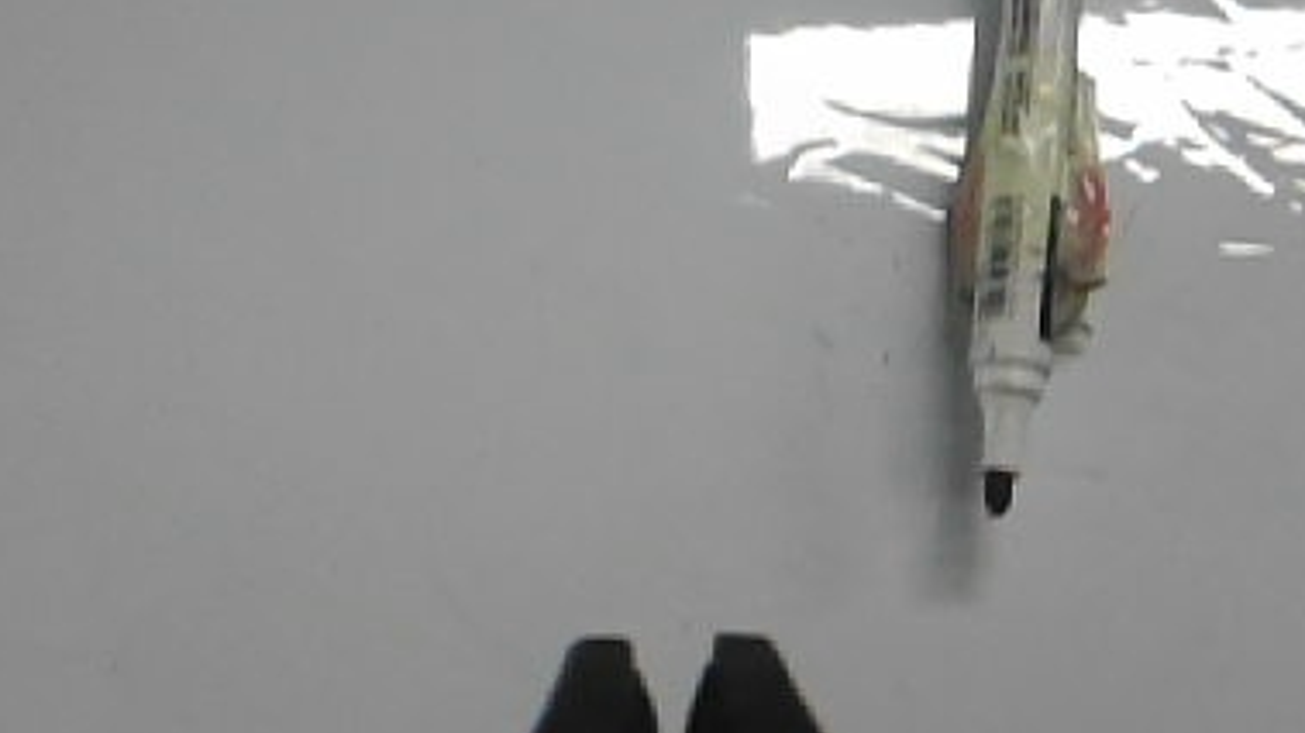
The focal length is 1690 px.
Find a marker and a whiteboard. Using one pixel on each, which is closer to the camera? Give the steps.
Marker: at (1031, 211), depth ≈ 30.5 cm
Whiteboard: at (273, 53), depth ≈ 34.4 cm
Comparison: 30.5 < 34.4
Closer: marker
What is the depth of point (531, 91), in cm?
34.3
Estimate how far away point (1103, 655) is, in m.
0.30
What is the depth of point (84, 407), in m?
0.32
